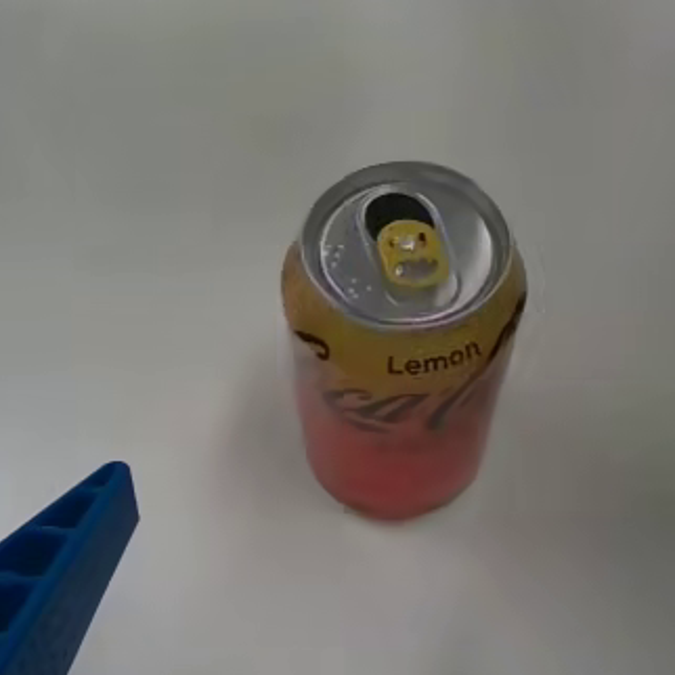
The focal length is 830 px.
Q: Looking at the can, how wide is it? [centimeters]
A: ~6.0 cm.
